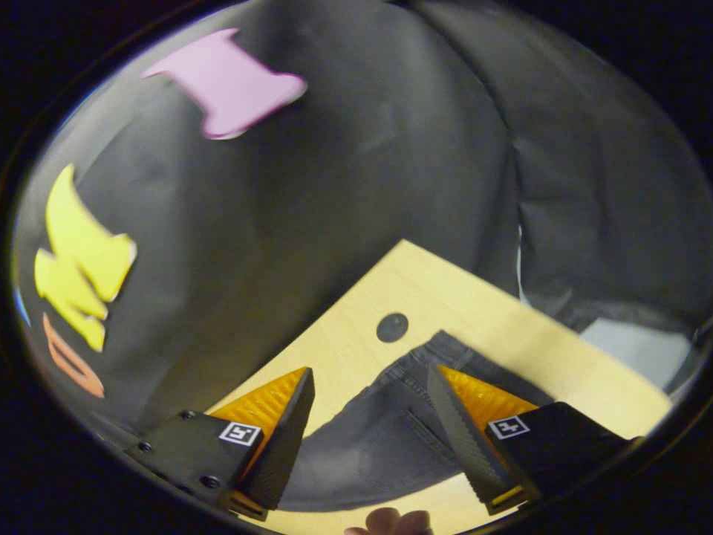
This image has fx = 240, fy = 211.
The similar round cap near column 392, row 327 sits 0.35 m from the camera.
The z-distance from the camera to the spot at column 503, row 234 is 0.58 m.
Out of the spot at column 512, row 273 and the spot at column 278, row 276, the one further from the camera is the spot at column 512, row 273.
Comparing how far the spot at column 218, row 354 and the spot at column 552, row 242 are from the camera, the nearer is the spot at column 218, row 354.
